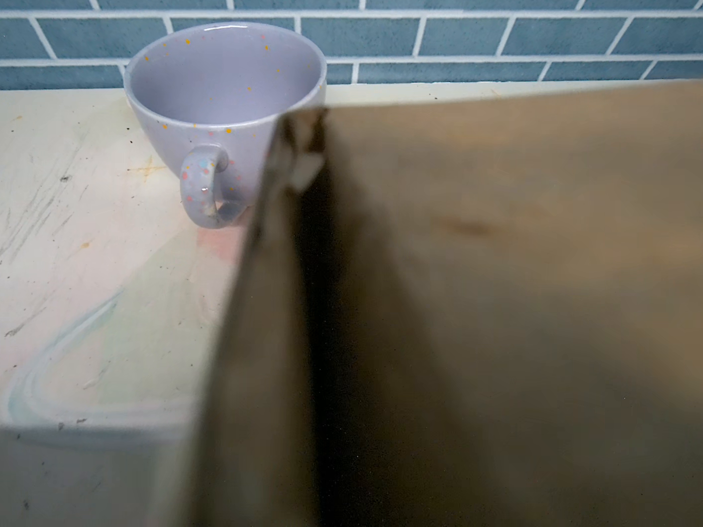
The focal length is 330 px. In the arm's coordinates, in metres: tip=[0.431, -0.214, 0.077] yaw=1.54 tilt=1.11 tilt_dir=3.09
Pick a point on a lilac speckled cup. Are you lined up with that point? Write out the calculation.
Lilac speckled cup: pixel (213, 82)
Spot straight below the gripper: (310, 479)
Offset right in the picture ≈ -0.078 m
Offset up in the picture ≈ 0.233 m
Picture right, in the arm's axes = (cos(yaw), sin(yaw)) = (cos(1.54), sin(1.54)) = (0.031, 1.000)
Picture up, in the arm's axes = (-sin(yaw), cos(yaw)) = (-1.000, 0.031)
Move = offset right * picture right + offset up * picture up = -0.078 * (0.031, 1.000) + 0.233 * (-1.000, 0.031) = (-0.235, -0.071) m
New position = tip + move = (0.431, -0.214) + (-0.235, -0.071) = (0.196, -0.285) m
Length of the move = sqrt((-0.235)^2 + (-0.071)^2) = 0.245 m
Lined up (within 0.02 m)? 0.245 >= 0.02, so no
